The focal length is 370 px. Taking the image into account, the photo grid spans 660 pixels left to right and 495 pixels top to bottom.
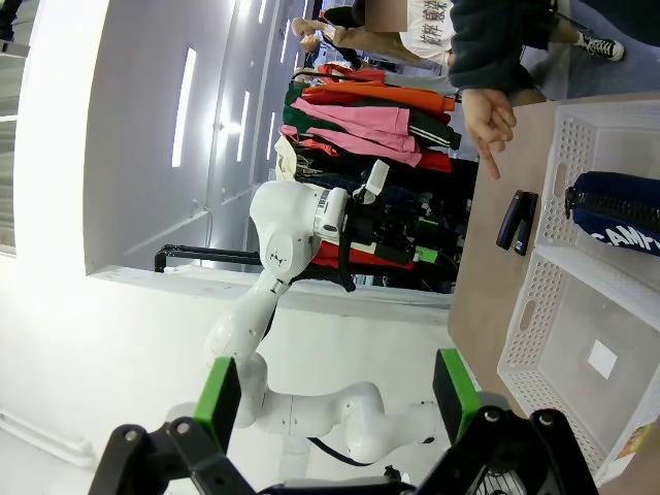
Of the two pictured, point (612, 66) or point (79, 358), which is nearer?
point (612, 66)

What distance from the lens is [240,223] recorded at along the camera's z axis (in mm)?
5231

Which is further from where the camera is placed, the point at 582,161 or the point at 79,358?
the point at 79,358

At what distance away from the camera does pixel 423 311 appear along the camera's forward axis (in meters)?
2.110

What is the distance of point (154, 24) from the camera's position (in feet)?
6.544

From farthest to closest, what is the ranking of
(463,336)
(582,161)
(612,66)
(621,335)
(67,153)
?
(67,153) > (612,66) > (463,336) > (582,161) > (621,335)

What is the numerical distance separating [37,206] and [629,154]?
2418mm

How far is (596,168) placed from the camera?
44.0cm

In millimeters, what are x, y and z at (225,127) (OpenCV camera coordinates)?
(-1203, -1432, 3991)

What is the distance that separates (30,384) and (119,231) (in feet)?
4.287

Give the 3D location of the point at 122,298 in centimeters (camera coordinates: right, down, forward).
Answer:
(-111.4, 24.1, 178.0)

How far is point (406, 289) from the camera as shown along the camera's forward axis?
2.673 m

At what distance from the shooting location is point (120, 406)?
1922 mm

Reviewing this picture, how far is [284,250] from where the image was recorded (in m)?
0.674

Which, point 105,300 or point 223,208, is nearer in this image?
point 105,300

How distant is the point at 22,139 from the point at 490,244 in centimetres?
234.6

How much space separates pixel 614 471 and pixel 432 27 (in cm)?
207.8

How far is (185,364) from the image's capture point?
1860 mm

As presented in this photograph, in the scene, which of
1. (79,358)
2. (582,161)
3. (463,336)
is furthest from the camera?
(79,358)

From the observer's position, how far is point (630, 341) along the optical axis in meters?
0.345

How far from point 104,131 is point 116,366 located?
1.352m

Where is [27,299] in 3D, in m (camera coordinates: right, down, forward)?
(-1.871, 0.285, 1.756)

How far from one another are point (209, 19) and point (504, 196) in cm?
332.1
